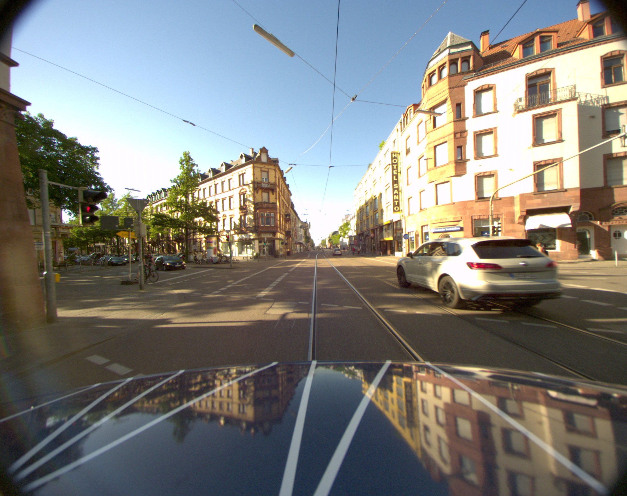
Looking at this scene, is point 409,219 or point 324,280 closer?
point 324,280

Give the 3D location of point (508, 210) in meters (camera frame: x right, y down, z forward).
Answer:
(15.55, -3.19, 17.70)

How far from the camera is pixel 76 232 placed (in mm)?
5594

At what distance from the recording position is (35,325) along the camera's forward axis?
15.3 feet

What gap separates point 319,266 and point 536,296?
1678 cm

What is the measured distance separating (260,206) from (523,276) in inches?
1411

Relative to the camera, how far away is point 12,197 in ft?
14.9

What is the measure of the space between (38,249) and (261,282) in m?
7.52

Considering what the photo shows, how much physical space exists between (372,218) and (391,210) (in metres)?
11.9

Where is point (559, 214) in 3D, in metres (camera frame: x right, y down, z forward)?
(18.02, -2.61, 16.21)

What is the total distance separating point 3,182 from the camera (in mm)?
4453

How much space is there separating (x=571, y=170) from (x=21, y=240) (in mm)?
27251

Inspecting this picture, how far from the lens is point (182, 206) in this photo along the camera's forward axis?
34.2 meters

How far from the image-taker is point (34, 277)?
476 centimetres

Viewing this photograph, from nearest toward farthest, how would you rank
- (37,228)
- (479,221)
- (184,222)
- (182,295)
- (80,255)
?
(37,228) → (182,295) → (479,221) → (80,255) → (184,222)

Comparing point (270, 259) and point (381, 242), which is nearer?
point (270, 259)

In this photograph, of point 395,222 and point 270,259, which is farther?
point 270,259

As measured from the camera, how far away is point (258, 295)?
324 inches

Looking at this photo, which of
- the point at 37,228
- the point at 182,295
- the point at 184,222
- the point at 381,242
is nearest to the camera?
the point at 37,228

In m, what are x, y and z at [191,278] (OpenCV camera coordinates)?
(-8.33, 1.88, 14.92)

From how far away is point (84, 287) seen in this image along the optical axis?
1237 centimetres

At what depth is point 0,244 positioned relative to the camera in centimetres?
429

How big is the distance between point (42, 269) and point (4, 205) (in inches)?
57.1
